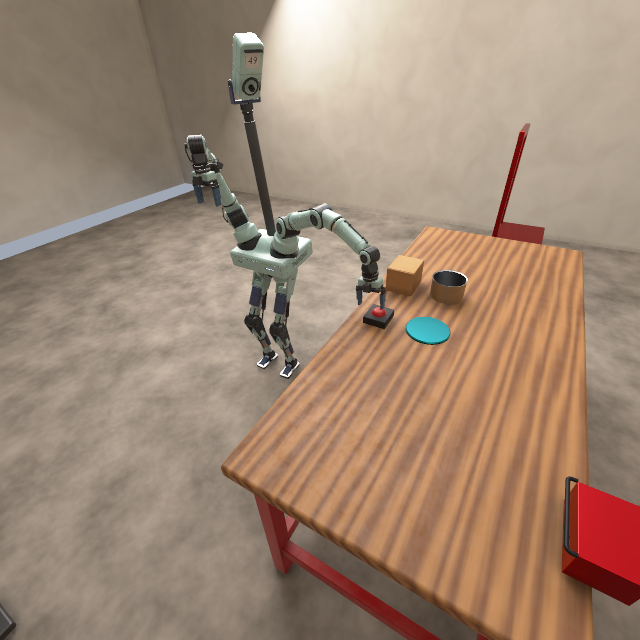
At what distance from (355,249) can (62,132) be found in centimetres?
529.9

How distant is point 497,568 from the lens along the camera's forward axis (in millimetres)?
774

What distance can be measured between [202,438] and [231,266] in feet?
7.005

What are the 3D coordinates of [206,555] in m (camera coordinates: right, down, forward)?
(-0.495, 1.028, 1.528)

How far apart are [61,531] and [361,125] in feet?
15.379

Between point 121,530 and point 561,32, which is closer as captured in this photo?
point 121,530

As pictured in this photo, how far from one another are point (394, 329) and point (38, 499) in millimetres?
1949

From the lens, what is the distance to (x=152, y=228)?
4.695m

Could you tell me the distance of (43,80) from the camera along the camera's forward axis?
4339 millimetres

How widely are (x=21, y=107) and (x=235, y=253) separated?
174.72 inches

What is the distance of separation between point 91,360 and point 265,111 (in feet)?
13.378

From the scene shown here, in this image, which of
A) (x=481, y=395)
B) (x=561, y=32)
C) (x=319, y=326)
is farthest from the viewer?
(x=561, y=32)

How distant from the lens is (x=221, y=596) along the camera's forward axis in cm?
140.8

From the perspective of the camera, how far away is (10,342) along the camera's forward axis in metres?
2.800

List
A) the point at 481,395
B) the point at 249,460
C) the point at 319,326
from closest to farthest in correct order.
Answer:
the point at 249,460
the point at 481,395
the point at 319,326

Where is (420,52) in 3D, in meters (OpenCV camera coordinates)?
(1.052, -2.801, 3.668)

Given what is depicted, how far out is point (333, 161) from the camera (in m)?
4.793

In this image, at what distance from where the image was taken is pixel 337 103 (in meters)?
4.362

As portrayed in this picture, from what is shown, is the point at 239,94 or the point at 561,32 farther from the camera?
the point at 561,32

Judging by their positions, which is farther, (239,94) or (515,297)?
(515,297)

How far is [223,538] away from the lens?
1581 millimetres

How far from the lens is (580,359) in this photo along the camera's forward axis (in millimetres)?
1287

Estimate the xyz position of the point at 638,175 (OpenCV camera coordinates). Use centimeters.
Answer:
(302.1, -137.0, 332.2)
